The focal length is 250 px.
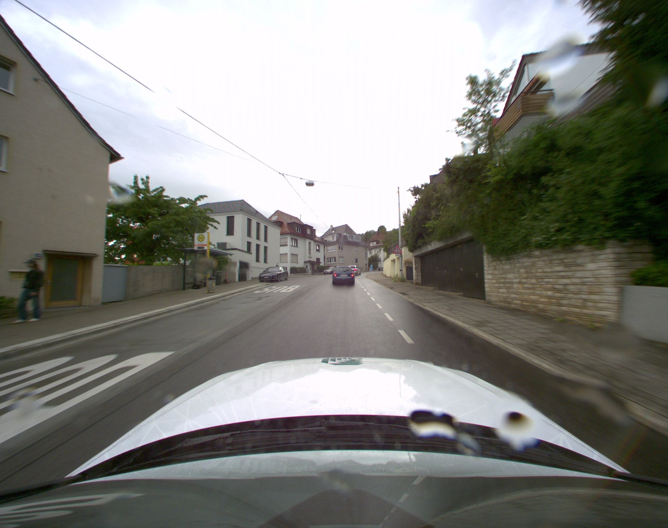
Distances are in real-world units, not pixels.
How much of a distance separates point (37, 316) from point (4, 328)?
112 cm

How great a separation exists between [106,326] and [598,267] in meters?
11.5

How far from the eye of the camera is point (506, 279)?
8057 millimetres

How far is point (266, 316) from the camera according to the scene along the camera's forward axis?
7.52 metres

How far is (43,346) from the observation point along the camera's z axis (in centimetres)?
502

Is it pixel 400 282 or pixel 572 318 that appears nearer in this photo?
pixel 572 318

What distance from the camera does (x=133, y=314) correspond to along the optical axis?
7.93m

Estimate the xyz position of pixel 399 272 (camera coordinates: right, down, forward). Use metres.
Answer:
(6.07, 1.00, 25.06)

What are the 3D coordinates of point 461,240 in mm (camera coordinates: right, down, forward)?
(5709, -1019, 11598)

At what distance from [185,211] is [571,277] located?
64.7 feet

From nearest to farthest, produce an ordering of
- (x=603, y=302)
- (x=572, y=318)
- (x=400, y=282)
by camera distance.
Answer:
(x=603, y=302)
(x=572, y=318)
(x=400, y=282)

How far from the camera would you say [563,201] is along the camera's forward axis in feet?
18.9

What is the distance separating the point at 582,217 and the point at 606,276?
4.28ft

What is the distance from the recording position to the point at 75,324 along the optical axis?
6.67 meters

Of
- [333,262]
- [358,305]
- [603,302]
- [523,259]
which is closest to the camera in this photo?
[603,302]

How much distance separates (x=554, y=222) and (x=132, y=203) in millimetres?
21119

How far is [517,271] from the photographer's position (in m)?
7.55

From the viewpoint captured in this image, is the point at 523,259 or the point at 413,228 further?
the point at 413,228

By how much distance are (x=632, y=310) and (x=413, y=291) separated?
9.25 metres

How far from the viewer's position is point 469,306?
8.25 metres

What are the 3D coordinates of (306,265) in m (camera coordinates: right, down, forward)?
(-6.57, 0.62, 51.08)

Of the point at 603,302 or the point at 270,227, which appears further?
the point at 270,227

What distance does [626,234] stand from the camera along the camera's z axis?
16.1 feet
